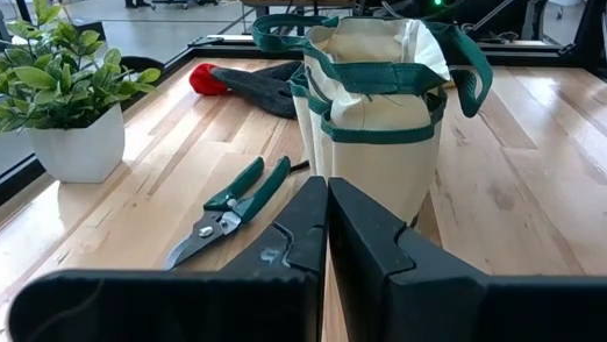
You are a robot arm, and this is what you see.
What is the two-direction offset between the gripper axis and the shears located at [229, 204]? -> left 6.8 centimeters, down 11.6 centimeters
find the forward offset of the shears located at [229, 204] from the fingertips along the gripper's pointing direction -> 19.8 centimeters
